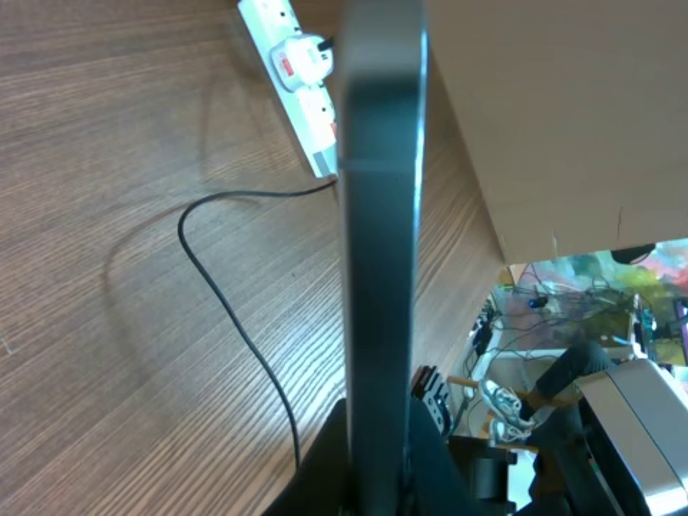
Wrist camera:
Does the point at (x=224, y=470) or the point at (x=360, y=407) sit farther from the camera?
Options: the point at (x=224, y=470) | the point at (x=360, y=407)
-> the point at (x=224, y=470)
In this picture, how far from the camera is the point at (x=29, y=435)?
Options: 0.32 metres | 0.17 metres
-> 0.32 metres
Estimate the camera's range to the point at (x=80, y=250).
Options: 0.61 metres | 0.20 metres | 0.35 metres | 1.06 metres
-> 0.35 metres
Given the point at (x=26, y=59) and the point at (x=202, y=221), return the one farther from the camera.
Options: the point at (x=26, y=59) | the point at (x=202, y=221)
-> the point at (x=202, y=221)
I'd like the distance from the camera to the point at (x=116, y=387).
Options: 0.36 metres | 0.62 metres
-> 0.36 metres
